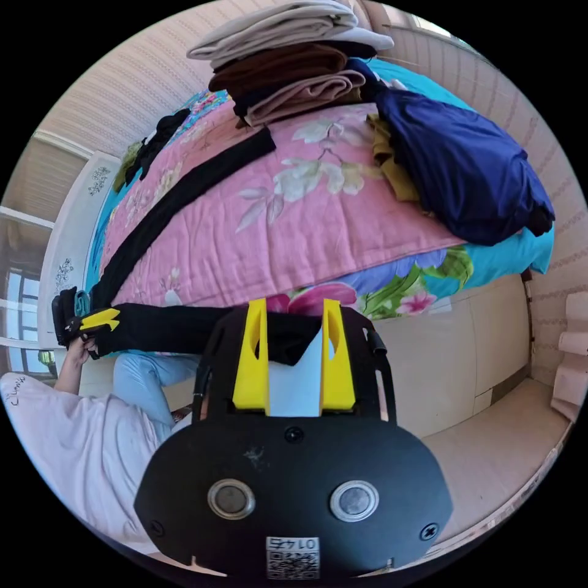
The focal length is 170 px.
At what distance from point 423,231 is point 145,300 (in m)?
0.547

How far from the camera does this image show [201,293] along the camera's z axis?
0.267 m

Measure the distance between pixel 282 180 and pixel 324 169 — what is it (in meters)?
0.067

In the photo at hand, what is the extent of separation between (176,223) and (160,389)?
56.6 cm

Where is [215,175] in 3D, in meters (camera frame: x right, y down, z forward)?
(-0.158, -0.245, 0.268)

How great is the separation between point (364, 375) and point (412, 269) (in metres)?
0.173

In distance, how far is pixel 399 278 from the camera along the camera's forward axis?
18.7 centimetres

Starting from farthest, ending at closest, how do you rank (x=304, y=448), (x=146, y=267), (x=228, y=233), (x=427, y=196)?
(x=146, y=267), (x=228, y=233), (x=427, y=196), (x=304, y=448)

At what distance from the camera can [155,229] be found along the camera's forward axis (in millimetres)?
334

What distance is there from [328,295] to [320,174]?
17.7 cm

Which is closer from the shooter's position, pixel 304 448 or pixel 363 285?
pixel 304 448

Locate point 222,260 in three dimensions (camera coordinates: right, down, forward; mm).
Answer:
(-115, -60, 250)

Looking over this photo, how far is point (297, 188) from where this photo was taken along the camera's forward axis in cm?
22.2

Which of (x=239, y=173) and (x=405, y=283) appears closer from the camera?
(x=405, y=283)

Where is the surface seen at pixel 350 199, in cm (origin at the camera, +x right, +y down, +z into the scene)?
(7.0, -12.7, 19.3)

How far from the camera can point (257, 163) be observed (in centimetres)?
25.4

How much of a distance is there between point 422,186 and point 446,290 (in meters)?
0.154

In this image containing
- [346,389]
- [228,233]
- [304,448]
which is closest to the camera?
[304,448]

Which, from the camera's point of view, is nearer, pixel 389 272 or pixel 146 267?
pixel 389 272

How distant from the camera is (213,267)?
0.256 m

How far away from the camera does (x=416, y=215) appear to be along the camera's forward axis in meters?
0.160

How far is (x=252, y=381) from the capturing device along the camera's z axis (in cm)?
6.6

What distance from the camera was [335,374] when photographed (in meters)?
0.068
